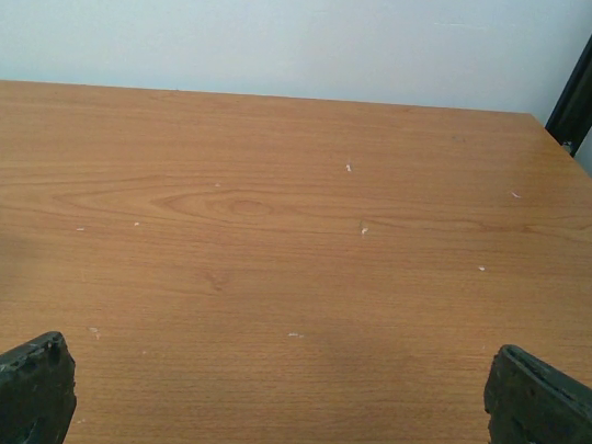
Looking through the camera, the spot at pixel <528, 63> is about 0.438 meters away.
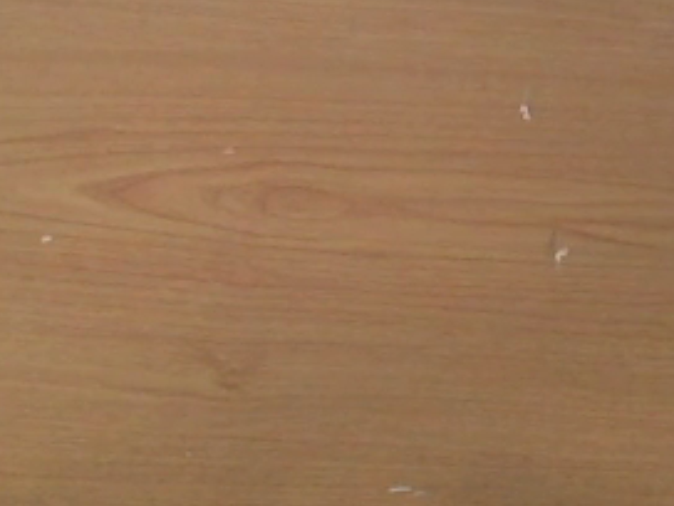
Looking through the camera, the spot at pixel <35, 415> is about 0.238 meters away.
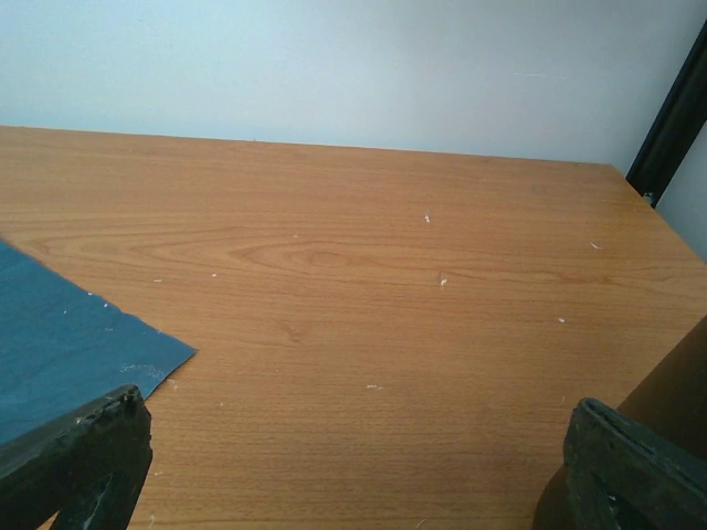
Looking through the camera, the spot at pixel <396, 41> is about 0.400 meters away.
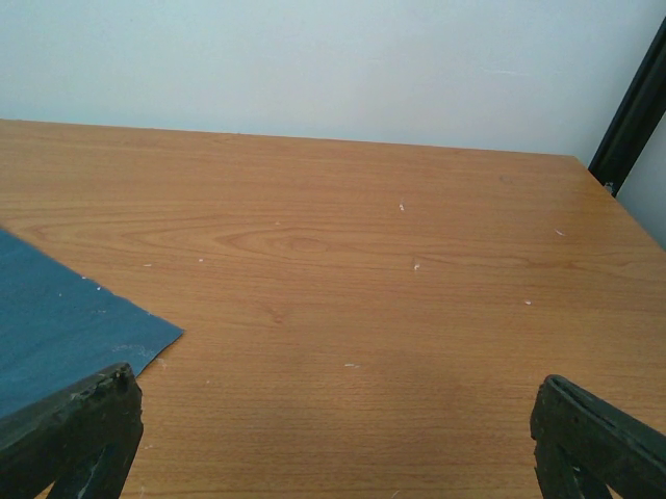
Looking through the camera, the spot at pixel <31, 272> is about 0.262 meters away.
